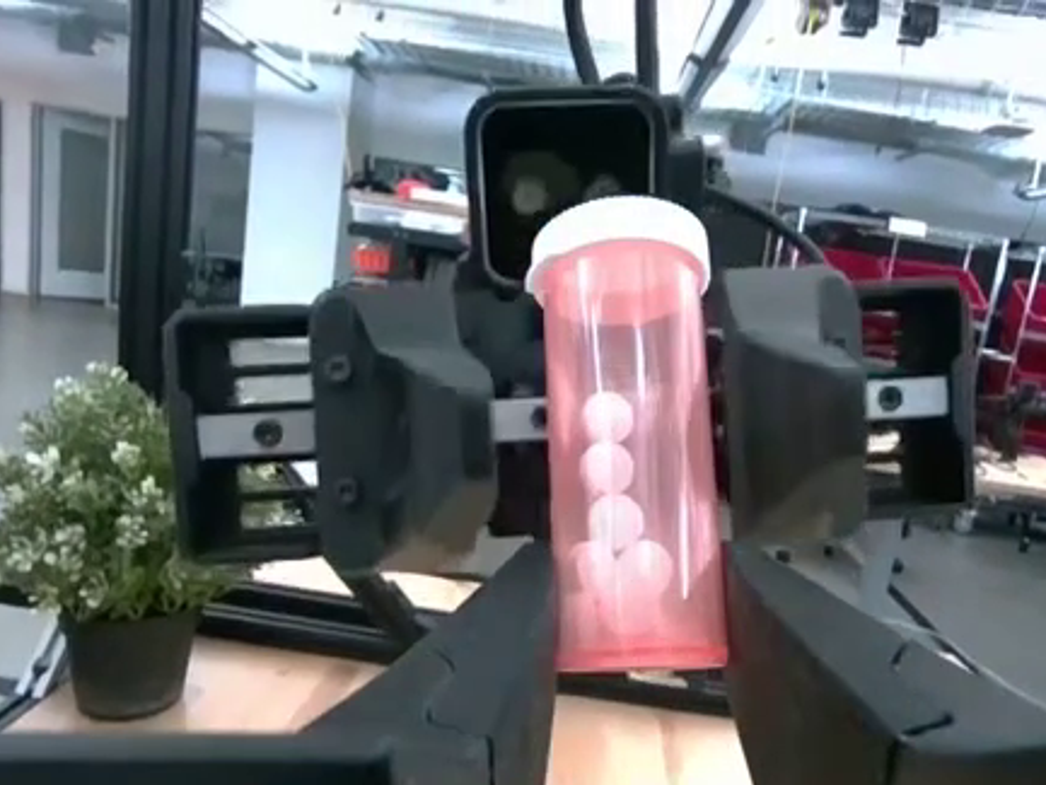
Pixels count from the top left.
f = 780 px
Query: Can you estimate how wide the pink bottle @ (619,252) actually is in millimetres? A rough figure will do. Return JSON.
Result: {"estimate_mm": 22}
Query: Depth reading at the pink bottle @ (619,252) in millimetres? A rough figure will do. Return JSON.
Result: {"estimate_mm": 109}
Query: Actual length of the pink bottle @ (619,252), please. Report lengths in millimetres. A rough figure will do. Return JSON.
Result: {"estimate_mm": 63}
